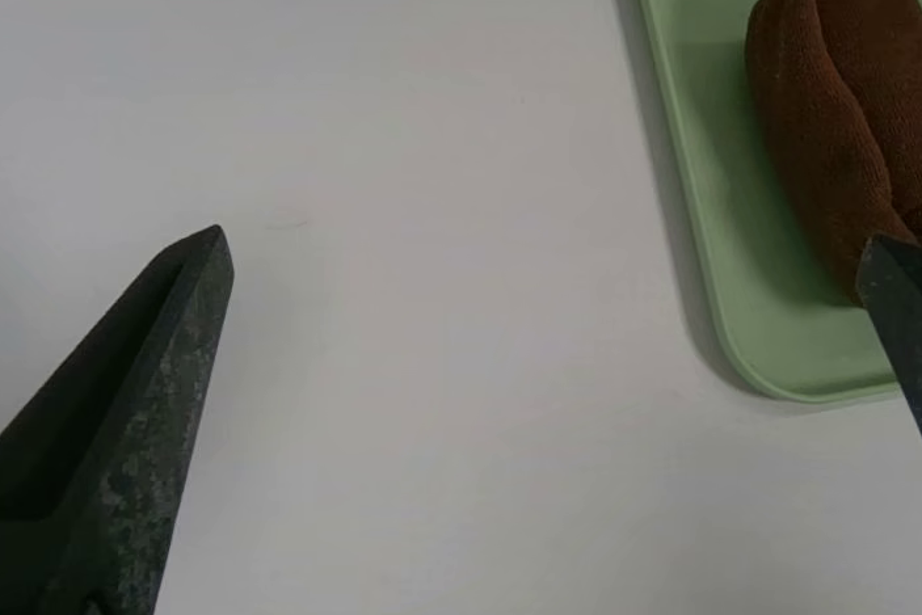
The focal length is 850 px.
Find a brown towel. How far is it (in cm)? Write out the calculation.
Position in the image: (826, 155)
Opposite edges: (769, 152), (863, 117)
Size in the image = sqrt((863 - 769)^2 + (152 - 117)^2) = 100 px
Real size: about 3.7 cm
Distance from the camera = focal length * real size / size in the image = 850 * 3.7 / 100 = 31.4 cm
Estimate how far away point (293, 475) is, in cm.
28.7
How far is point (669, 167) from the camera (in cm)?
33.6
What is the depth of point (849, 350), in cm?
32.4
